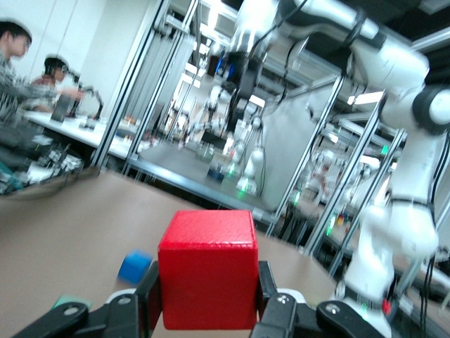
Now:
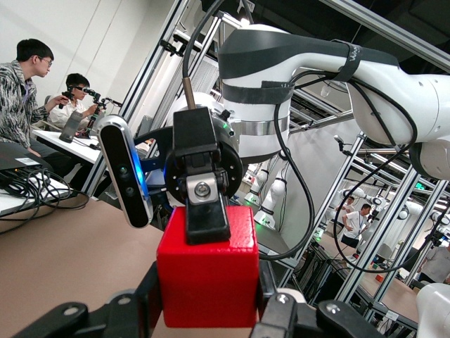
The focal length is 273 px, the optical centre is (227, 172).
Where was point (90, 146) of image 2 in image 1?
[80, 125]
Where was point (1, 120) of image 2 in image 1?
out of view
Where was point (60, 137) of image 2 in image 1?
[51, 118]
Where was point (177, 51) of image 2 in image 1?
[167, 36]
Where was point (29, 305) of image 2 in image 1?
[92, 235]
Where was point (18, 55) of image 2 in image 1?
out of view
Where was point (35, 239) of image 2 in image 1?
[74, 197]
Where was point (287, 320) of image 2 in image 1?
on the gripper
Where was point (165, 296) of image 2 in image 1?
on the gripper
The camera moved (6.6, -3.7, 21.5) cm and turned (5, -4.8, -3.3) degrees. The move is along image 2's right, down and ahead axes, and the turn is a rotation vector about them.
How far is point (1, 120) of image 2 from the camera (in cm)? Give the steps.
Match in image 1: out of view, so can't triangulate
Depth ≈ 181.5 cm
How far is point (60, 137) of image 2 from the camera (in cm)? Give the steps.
Match in image 1: (51, 118)
Lens distortion: small
Without the rotation = (51, 118) rotated by (-5, 4.8, 3.3) degrees = (86, 136)
Shift in x = 86 - 60 = 26 px
Pixels from centre = 86 - 227 = -141 px
Depth = (focal length × move right - pixels from centre × move ahead) / shift = (273 × 6.6 - (-141) × 21.5) / 26 = (1801.8 - (-3031.5)) / 26 = 4833.3 / 26 = 185.9 cm
